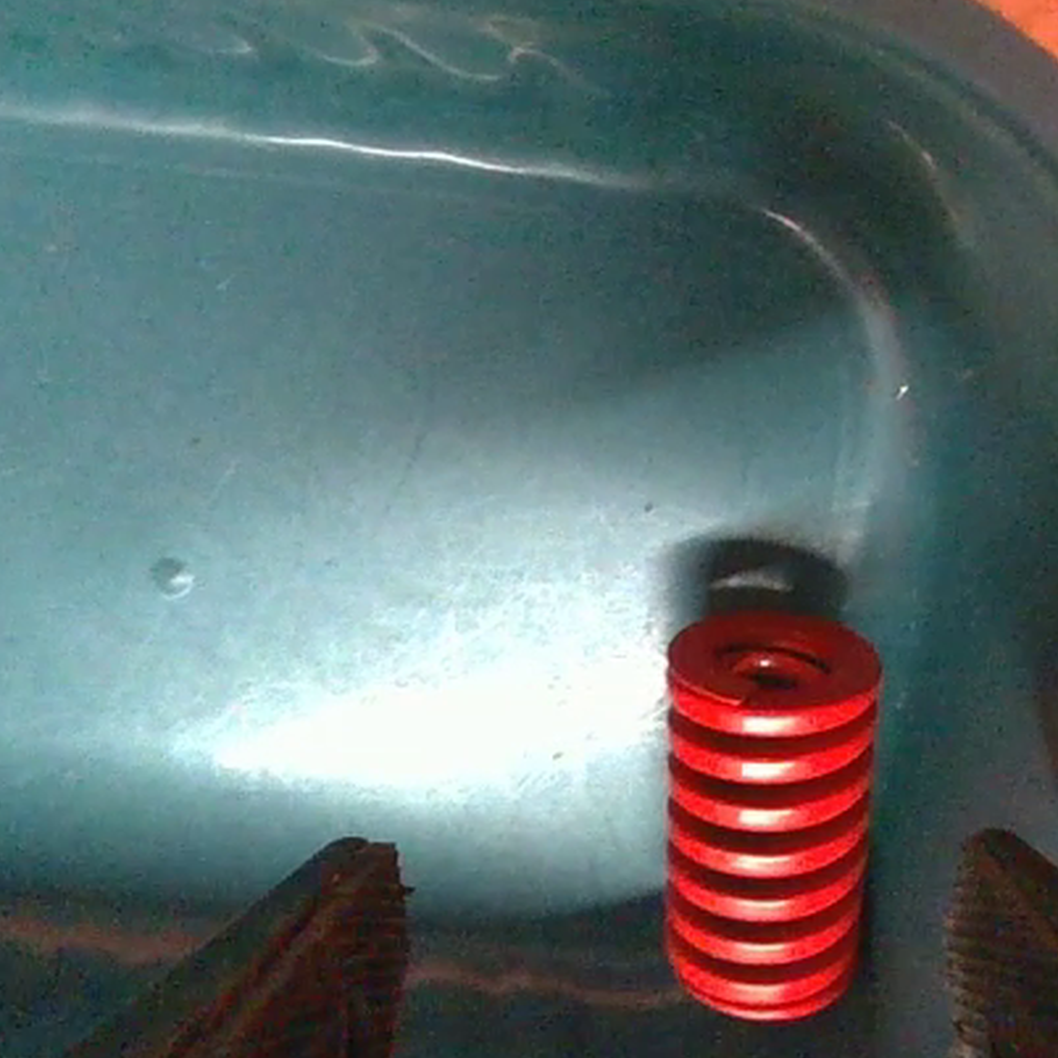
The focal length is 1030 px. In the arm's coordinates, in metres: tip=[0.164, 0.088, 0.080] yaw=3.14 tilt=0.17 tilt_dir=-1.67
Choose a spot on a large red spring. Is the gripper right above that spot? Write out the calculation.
Large red spring: pixel (775, 693)
Spot straight below the gripper: (678, 677)
Gap right in the picture ≈ 0.013 m
Gap up in the picture ≈ -0.001 m
Picture right, in the arm's axes = (cos(yaw), sin(yaw)) = (cos(3.14), sin(3.14)) = (-1.000, 0.002)
Picture up, in the arm's axes = (-sin(yaw), cos(yaw)) = (-0.002, -1.000)
Move = gap right × picture right + gap up × picture up = 0.013 × (-1.000, 0.002) + (-0.001) × (-0.002, -1.000) = (-0.013, 0.001) m
Goal = tip + move = (0.164, 0.088) + (-0.013, 0.001) = (0.151, 0.089) m
Distance to move = √((-0.013)² + 0.001²) = 0.013 m
Lined up (within 0.02 m)? 0.013 < 0.02, so yes
